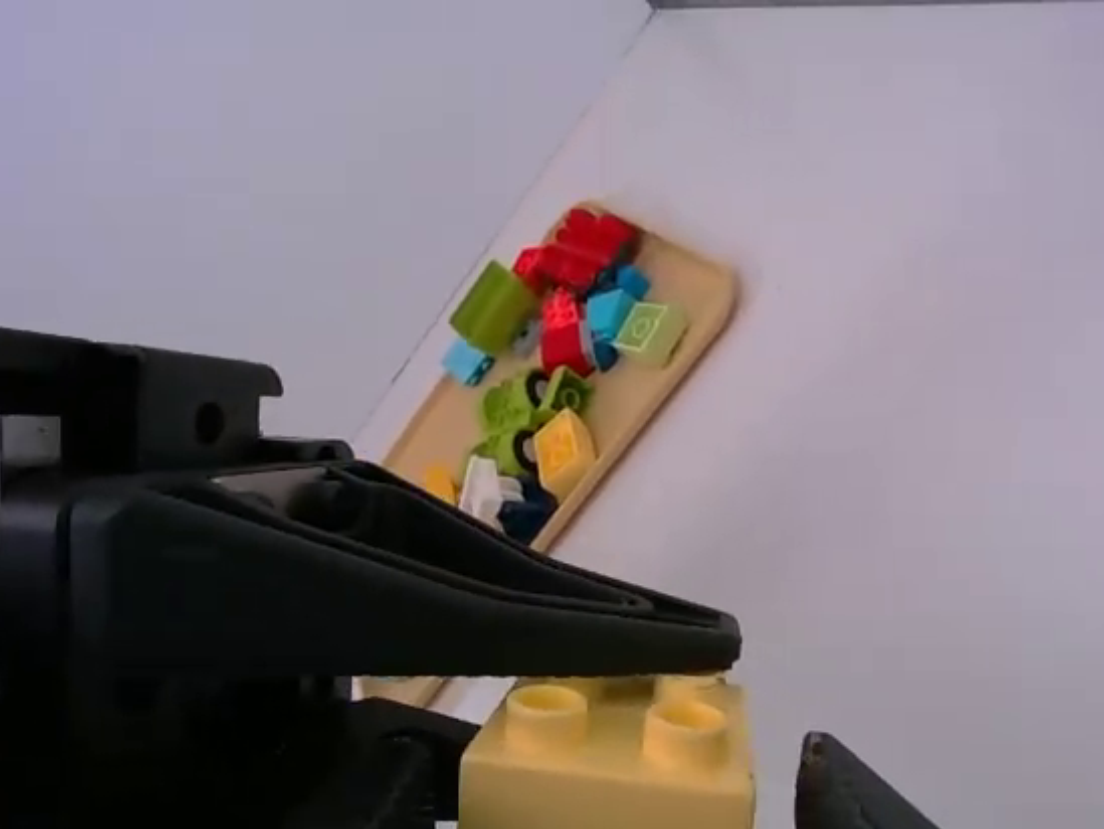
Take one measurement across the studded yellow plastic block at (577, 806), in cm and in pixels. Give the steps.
Real size ≈ 3.2 cm
Edges: (461, 800), (752, 816)
Size in pixels = √((752 − 461)² + (816 − 800)²) = 291 px
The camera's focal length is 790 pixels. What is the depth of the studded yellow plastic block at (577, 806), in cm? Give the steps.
Distance = focal length × real size / size in pixels = 790 × 3.2 / 291 = 8.7 cm
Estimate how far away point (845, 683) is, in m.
0.314
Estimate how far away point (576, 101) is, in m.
0.748
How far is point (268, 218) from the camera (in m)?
0.686
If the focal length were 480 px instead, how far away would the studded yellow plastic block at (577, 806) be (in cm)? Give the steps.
Distance = focal length × real size / size in pixels = 480 × 3.2 / 291 = 5.3 cm
